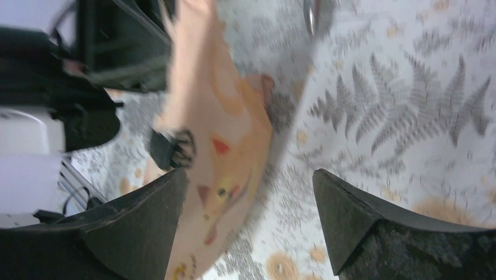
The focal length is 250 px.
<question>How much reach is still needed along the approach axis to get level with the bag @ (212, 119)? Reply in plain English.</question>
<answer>Projected onto the approach axis, the distance from the fingertips to the bag comes to 4.2 centimeters.</answer>
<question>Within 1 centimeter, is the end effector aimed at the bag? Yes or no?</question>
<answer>no</answer>
